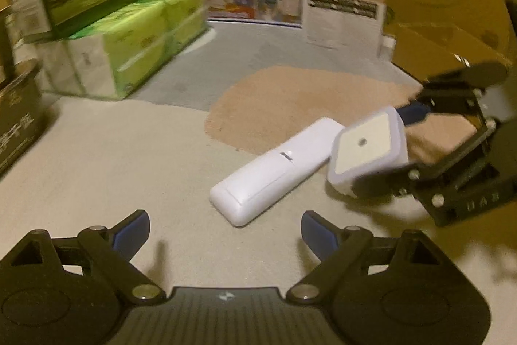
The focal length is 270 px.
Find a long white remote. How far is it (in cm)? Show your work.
Position in the image: (250, 190)
Edge pixels: (267, 151), (294, 187)
Size in the image = sqrt((294 - 267)**2 + (187 - 151)**2) = 45 px
Physical size ~ 3.5 cm
Depth = focal length * physical size / size in the image = 270 * 3.5 / 45 = 21.0 cm
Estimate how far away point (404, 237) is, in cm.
7.8
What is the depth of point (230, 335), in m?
0.05
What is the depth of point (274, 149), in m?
0.22
